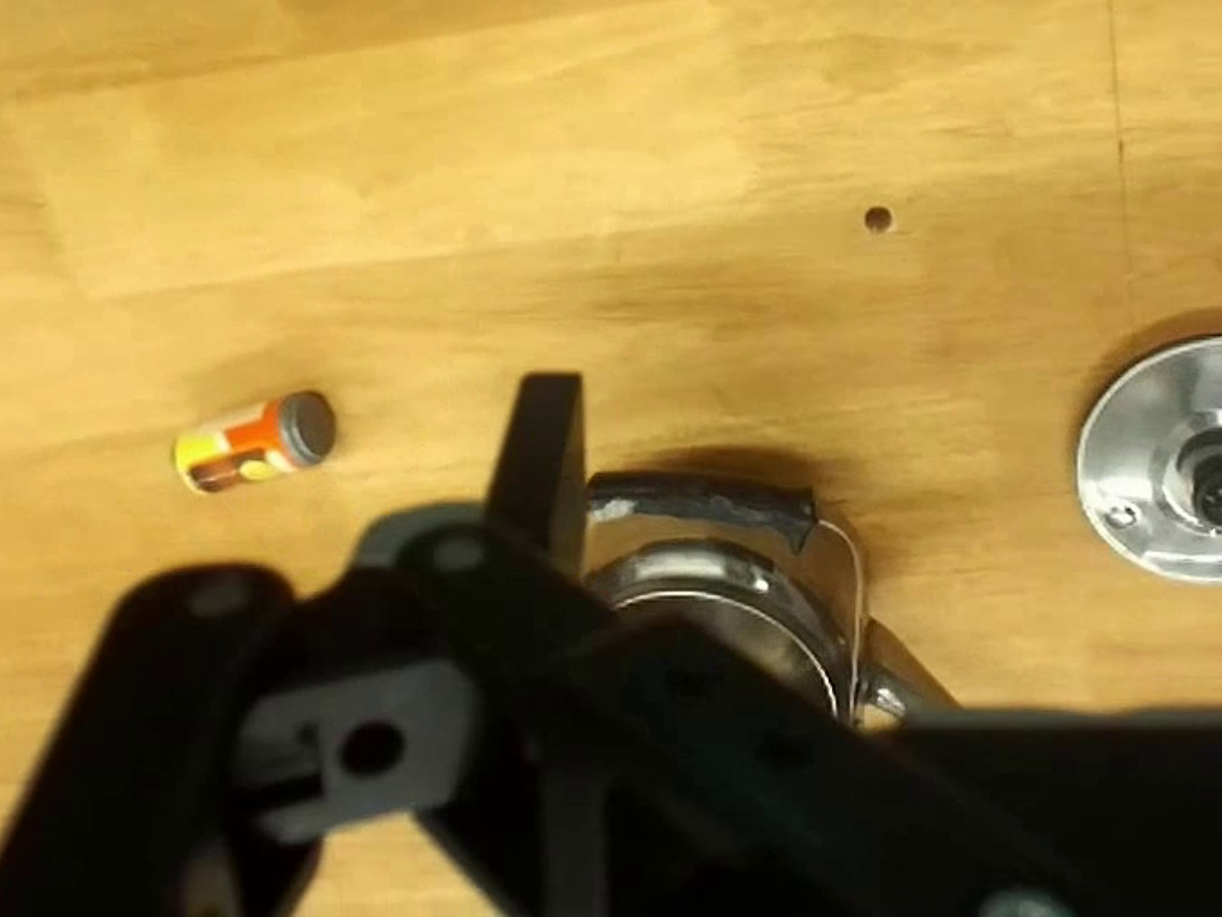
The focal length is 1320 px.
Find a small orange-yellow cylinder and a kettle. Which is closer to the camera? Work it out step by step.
Small orange-yellow cylinder: at (256, 443), depth ~ 48.7 cm
Kettle: at (676, 563), depth ~ 43.6 cm
Comparison: 43.6 < 48.7
Answer: kettle
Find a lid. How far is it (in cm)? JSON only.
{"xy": [1185, 434], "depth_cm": 45.1}
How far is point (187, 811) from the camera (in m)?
0.084
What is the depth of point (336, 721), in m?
0.109
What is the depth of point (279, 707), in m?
0.100
